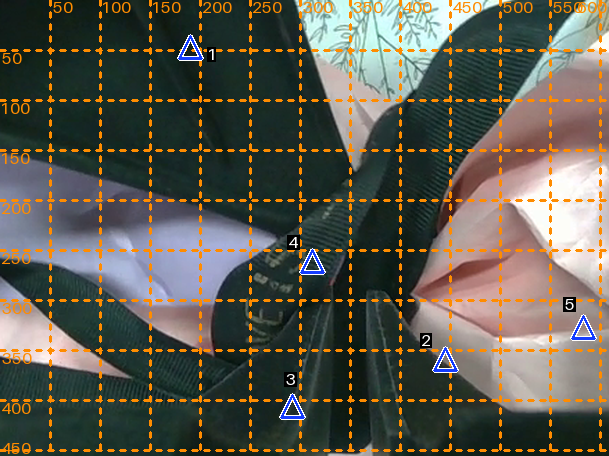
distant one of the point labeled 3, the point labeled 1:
point labeled 1
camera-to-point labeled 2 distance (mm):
133
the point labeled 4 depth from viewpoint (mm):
130
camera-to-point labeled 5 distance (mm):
115
